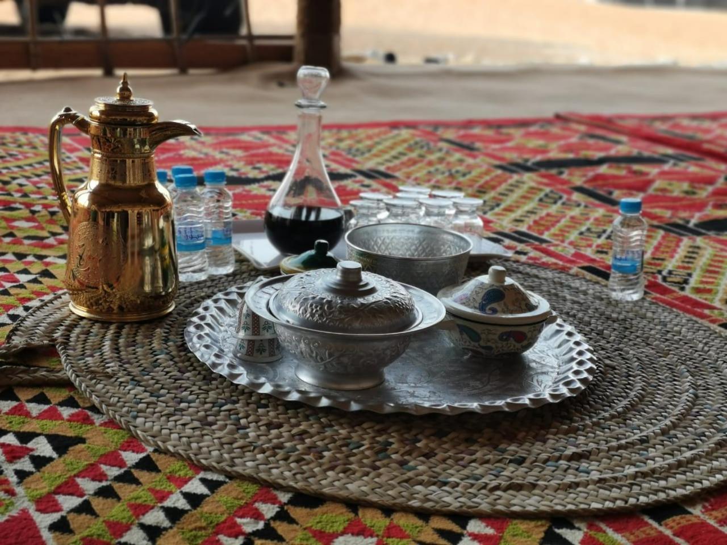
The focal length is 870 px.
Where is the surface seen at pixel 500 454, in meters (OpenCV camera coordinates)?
(0.13, 0.17, 0.82)

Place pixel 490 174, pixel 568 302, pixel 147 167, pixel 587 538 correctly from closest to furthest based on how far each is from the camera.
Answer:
pixel 587 538, pixel 147 167, pixel 568 302, pixel 490 174

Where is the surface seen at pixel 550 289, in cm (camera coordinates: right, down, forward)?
(29, 3, 133)

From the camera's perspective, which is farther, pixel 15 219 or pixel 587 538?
pixel 15 219

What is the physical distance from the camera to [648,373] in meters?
1.04

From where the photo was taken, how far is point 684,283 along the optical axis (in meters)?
1.51

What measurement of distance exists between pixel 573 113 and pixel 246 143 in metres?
1.39

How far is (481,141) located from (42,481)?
2.17m

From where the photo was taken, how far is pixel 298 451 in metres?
0.81

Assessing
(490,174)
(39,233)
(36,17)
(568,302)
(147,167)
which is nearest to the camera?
(147,167)

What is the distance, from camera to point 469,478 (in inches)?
30.8

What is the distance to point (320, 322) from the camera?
840 millimetres

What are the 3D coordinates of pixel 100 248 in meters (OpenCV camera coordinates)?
(-0.32, -0.03, 1.05)

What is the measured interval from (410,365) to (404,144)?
1726 millimetres

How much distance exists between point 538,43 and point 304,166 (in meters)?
5.55

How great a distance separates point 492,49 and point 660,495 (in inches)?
218

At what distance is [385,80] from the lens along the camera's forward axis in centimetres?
388

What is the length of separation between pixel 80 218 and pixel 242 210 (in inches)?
29.1

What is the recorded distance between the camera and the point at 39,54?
3623 mm

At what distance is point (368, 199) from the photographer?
4.44ft

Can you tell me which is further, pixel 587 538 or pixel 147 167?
pixel 147 167

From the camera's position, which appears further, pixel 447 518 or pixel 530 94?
pixel 530 94

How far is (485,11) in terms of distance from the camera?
7.79 m
